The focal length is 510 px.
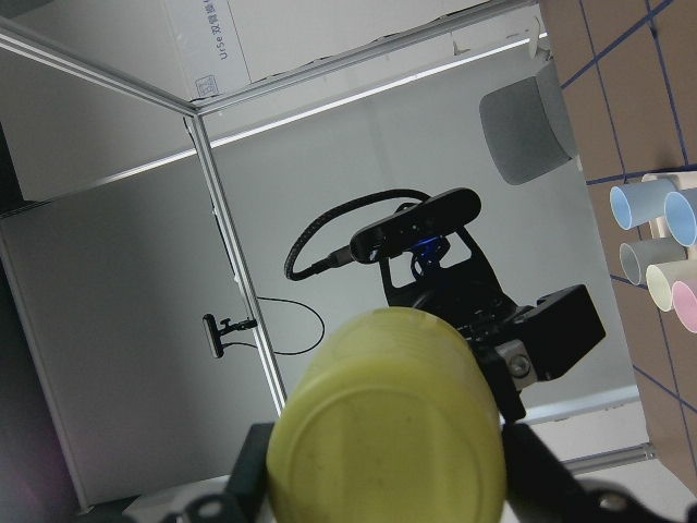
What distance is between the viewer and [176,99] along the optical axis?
1.23m

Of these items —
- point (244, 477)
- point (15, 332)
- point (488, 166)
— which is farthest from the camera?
point (15, 332)

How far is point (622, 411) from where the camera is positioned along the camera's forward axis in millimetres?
2410

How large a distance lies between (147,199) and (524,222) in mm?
1905

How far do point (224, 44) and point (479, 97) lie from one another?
4.113ft

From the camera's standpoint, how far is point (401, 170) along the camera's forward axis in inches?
96.49

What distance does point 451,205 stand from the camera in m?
0.31

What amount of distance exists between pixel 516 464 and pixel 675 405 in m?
1.17

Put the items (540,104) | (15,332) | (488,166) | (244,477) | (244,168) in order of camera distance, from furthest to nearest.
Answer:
1. (15,332)
2. (244,168)
3. (488,166)
4. (540,104)
5. (244,477)

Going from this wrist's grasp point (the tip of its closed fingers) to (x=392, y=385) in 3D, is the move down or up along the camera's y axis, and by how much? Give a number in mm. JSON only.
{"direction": "up", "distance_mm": 25}

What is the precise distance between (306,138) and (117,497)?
2.28 m

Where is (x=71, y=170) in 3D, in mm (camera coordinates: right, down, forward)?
(-1498, -488, 2710)

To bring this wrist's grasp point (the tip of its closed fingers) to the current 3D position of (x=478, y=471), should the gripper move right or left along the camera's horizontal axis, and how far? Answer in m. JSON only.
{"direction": "right", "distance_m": 0.020}

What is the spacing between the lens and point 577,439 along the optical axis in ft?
8.07

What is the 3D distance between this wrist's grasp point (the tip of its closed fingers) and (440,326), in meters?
0.04

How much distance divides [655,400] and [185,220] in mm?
2206

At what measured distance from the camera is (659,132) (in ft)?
2.72

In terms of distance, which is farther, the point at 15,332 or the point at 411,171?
the point at 15,332

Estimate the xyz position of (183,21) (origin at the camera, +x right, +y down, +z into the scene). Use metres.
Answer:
(-0.823, -1.183, 2.487)

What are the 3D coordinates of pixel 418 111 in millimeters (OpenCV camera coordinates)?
(323, -713, 2410)

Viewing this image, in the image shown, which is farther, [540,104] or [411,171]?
[411,171]

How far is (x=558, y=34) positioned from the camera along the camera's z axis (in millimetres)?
1148

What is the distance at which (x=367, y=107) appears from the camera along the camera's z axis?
244.9cm

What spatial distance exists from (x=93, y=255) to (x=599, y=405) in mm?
2703

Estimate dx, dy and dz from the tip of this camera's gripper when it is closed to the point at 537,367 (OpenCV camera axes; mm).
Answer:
(67, -13, 53)

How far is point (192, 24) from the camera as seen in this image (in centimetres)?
248.2

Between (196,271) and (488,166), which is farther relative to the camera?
(196,271)
